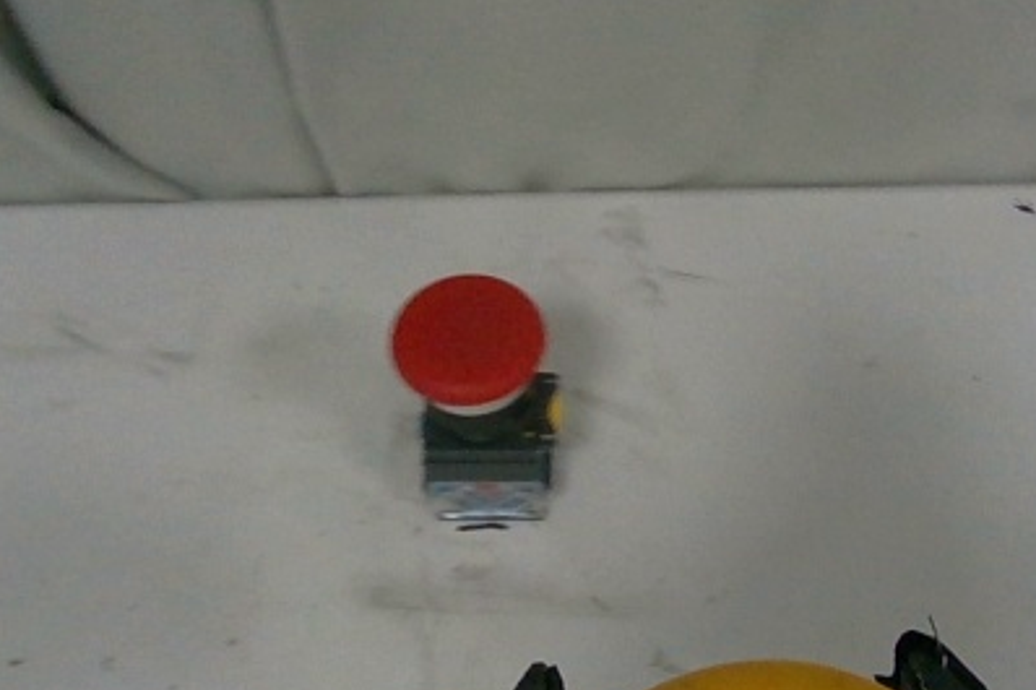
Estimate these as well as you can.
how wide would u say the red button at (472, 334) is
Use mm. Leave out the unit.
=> 36
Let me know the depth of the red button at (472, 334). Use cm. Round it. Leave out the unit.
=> 25
